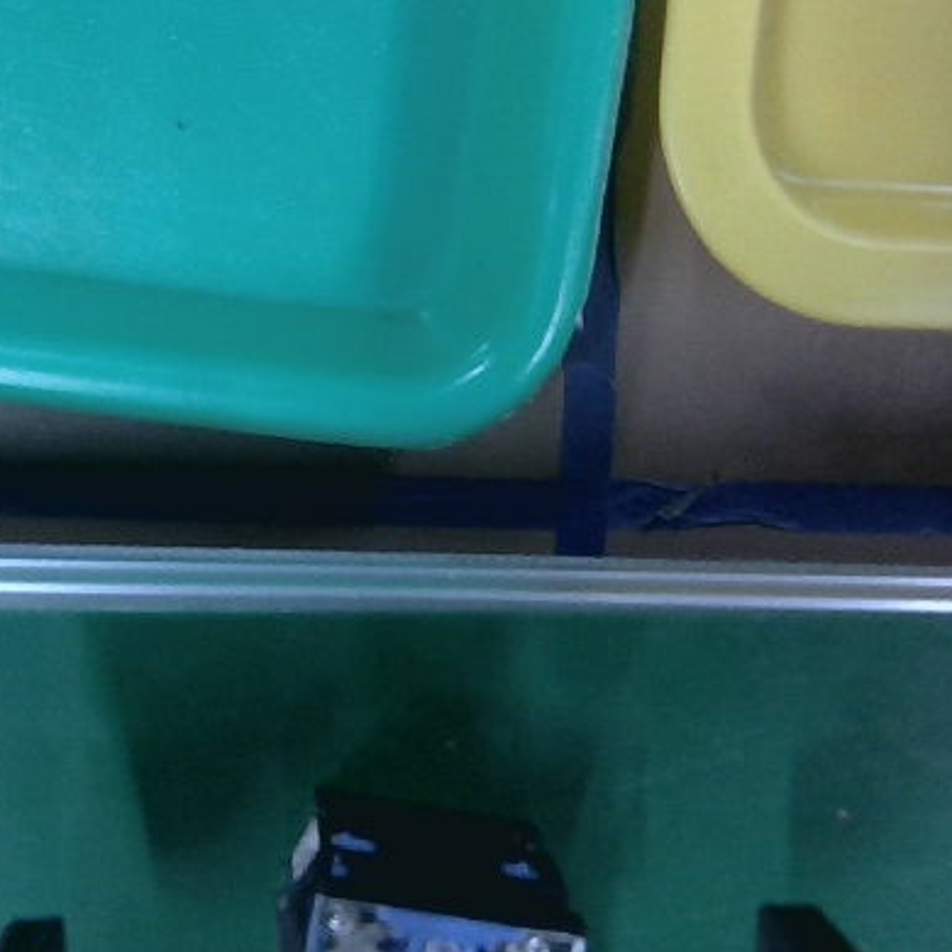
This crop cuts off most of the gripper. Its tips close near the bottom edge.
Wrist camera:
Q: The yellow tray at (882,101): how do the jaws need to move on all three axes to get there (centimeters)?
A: right: 8.9, up: 12.8, forward: 5.7
